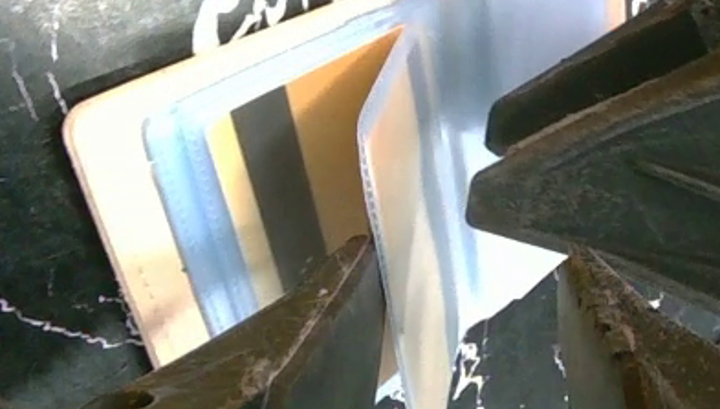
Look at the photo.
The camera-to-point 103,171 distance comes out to fourteen centimetres.
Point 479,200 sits sixteen centimetres from the camera.
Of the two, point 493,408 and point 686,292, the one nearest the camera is point 686,292.
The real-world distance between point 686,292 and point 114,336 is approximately eleven centimetres.
